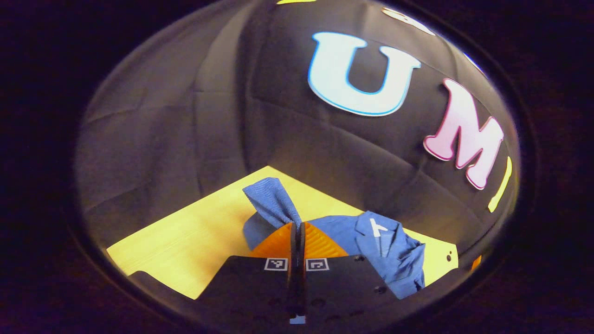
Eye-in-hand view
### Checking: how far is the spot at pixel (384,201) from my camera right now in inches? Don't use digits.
eighteen inches

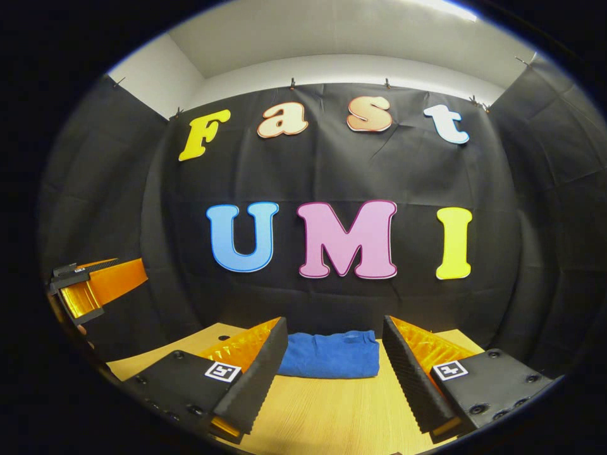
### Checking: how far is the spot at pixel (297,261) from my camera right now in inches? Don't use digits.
twenty-seven inches

